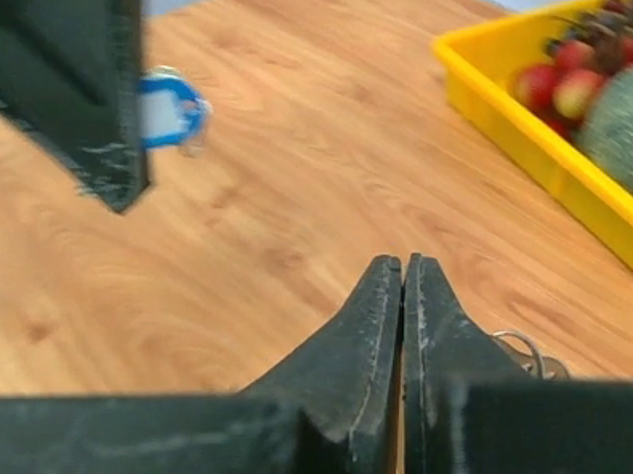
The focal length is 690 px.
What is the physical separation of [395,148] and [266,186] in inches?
4.61

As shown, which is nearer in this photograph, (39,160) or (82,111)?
(82,111)

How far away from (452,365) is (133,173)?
16.9 cm

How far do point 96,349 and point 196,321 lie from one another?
64 mm

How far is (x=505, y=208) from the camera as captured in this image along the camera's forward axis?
0.533m

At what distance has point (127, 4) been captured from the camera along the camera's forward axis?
0.213m

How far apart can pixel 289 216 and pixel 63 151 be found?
32.5 centimetres

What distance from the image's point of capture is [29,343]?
1.578 ft

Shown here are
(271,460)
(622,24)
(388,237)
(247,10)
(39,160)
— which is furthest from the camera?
(247,10)

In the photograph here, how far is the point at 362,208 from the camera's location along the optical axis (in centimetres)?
54.7

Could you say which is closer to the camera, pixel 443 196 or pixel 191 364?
pixel 191 364

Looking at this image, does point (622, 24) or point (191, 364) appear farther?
point (622, 24)

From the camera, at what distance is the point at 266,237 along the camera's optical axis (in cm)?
53.2

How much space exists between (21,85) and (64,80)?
1.3cm

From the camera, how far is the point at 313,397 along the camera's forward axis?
77 millimetres

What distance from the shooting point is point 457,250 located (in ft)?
1.658

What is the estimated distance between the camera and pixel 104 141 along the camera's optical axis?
22.9cm

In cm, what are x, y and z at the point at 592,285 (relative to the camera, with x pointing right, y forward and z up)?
(19.5, 47.0, -3.5)

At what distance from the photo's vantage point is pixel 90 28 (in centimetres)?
21.8

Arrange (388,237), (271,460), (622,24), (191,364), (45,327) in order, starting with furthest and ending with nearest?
(622,24) → (388,237) → (45,327) → (191,364) → (271,460)

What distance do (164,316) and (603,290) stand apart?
304mm

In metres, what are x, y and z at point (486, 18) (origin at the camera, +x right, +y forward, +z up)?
(0.195, 0.758, 0.251)

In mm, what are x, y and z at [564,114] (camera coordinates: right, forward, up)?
(196, 517, 96)
